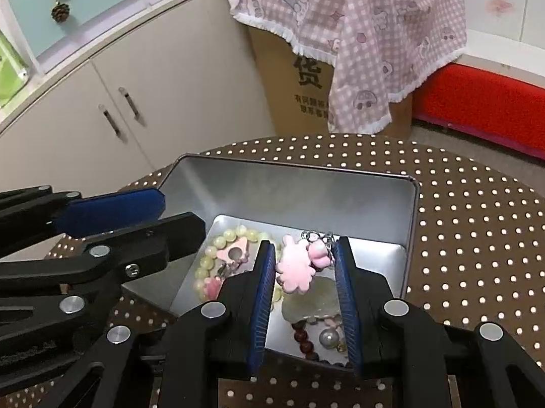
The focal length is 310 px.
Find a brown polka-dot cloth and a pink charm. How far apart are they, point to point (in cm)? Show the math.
Brown polka-dot cloth: at (496, 254), depth ≈ 17.2 cm
Pink charm: at (294, 269), depth ≈ 11.8 cm
Offset across the image ≈ 13.2 cm
Depth offset = 17.2 - 11.8 = 5.4 cm
Total distance = √(offset across the image² + depth offset²) = √(13.2² + 5.4²) = 14.3 cm
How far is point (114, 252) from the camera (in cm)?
9.0
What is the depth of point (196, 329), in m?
0.068
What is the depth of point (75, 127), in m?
0.606
